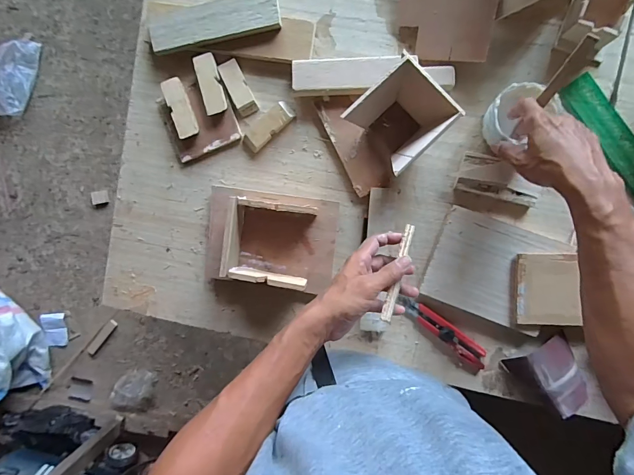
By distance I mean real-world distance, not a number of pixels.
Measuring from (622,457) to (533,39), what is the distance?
0.53 meters

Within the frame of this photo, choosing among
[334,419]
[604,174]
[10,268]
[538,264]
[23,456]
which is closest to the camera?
[334,419]

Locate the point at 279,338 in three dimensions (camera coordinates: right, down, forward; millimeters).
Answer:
(-40, 107, 376)

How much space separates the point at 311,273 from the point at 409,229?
189 millimetres

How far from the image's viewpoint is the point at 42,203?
4.998ft

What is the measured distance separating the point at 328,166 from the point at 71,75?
1475 millimetres

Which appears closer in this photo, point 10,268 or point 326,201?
point 326,201

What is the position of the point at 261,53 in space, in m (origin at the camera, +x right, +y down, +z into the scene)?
(-0.087, -0.287, 0.555)

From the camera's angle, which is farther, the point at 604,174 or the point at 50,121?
the point at 50,121

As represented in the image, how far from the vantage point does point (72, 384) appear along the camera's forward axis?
1549 millimetres

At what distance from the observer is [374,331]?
0.57m

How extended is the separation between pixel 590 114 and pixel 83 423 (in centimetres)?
189.4

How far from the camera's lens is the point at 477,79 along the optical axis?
0.53m

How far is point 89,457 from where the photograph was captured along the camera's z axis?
1.26 m

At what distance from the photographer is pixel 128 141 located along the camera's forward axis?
595 millimetres

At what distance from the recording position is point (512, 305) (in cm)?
52.5

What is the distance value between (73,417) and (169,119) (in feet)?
4.87

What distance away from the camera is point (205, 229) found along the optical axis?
585 mm

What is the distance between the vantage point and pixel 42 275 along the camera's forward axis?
5.006 feet

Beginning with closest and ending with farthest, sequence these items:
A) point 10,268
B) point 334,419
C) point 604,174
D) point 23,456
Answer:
point 334,419 < point 604,174 < point 23,456 < point 10,268

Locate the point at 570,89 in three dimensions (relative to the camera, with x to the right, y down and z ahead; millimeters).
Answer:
(369, -216, 519)

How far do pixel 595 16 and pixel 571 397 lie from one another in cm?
54.0

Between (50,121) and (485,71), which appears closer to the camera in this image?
(485,71)
